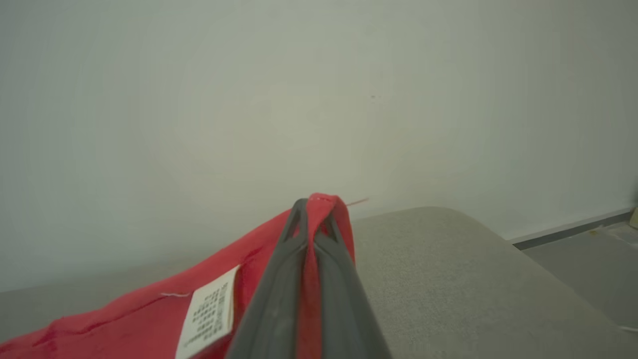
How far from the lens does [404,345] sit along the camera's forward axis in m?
0.24

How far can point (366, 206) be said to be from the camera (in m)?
0.59

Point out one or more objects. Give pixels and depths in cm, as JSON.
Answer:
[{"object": "floor", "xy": [587, 245], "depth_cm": 72.0}]

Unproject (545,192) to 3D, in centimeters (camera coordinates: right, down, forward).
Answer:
(61.7, -1.3, 65.0)

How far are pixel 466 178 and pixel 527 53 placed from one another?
28.0cm

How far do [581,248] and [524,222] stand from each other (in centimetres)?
23.9

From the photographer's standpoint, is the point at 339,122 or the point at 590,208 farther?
the point at 590,208

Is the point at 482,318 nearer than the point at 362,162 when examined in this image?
Yes

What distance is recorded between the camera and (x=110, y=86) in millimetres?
417

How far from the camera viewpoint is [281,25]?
412 mm

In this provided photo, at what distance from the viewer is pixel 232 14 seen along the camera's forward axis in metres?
0.40

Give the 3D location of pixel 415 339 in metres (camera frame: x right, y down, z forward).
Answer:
(0.096, 0.143, 0.242)

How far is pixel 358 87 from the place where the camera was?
1.557 feet

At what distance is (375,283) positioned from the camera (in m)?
0.31

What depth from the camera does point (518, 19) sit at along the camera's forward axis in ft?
1.47

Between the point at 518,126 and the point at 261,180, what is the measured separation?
0.60 m

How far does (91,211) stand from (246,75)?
44.1cm

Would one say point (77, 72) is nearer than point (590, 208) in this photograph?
Yes
